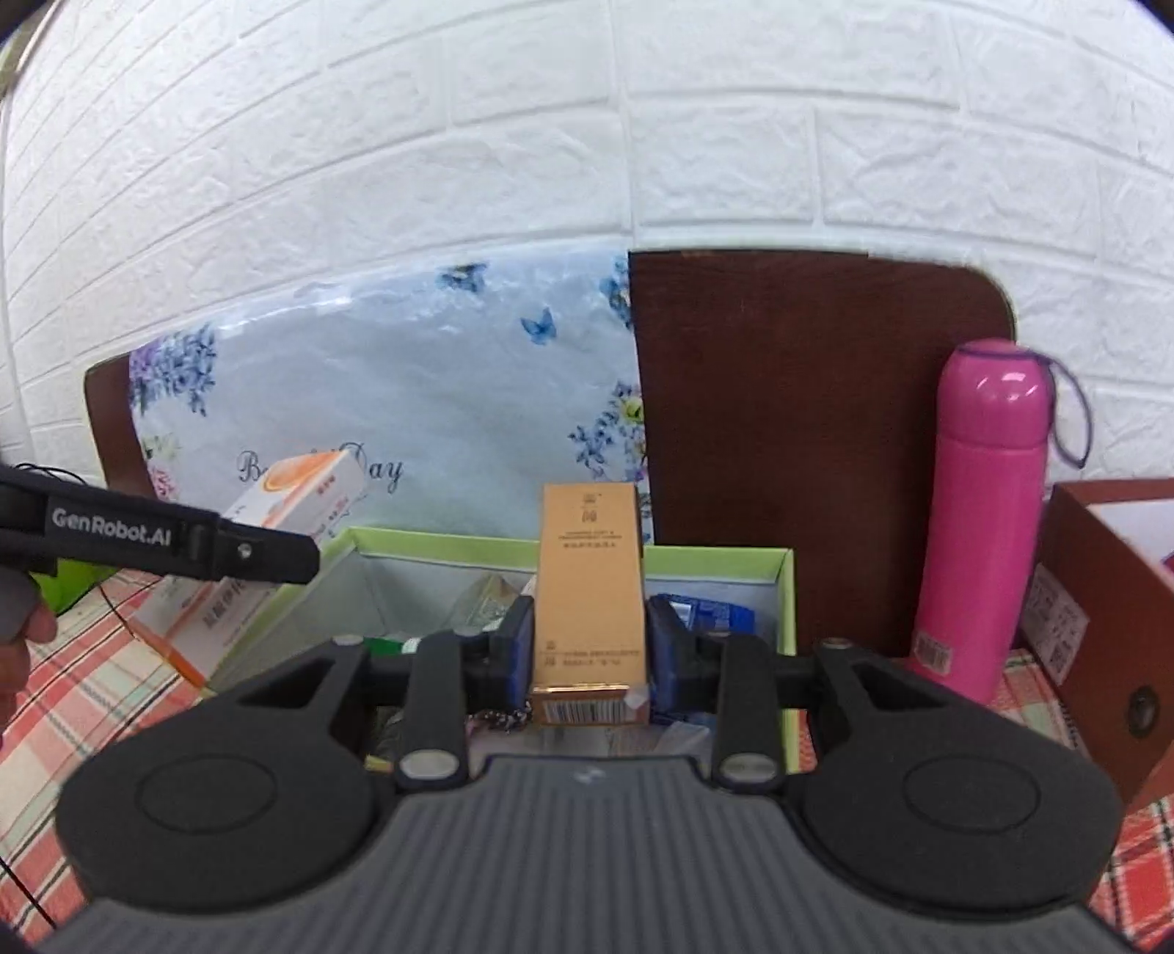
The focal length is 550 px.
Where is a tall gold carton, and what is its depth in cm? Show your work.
Position in the image: (591, 587)
Endpoints: (536, 604), (643, 604)
Size in the image = 643 - 536 = 107 px
Actual size ≈ 2.6 cm
Distance from the camera = focal length * actual size / size in the image = 550 * 2.6 / 107 = 13.4 cm
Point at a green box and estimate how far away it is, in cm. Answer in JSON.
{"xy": [788, 587], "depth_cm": 24.0}
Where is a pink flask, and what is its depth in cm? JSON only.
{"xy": [982, 514], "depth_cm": 21.1}
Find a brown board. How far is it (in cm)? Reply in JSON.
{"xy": [807, 439], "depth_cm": 27.5}
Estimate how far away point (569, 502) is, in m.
0.158
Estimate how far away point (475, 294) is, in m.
0.288
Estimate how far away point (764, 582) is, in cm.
27.4
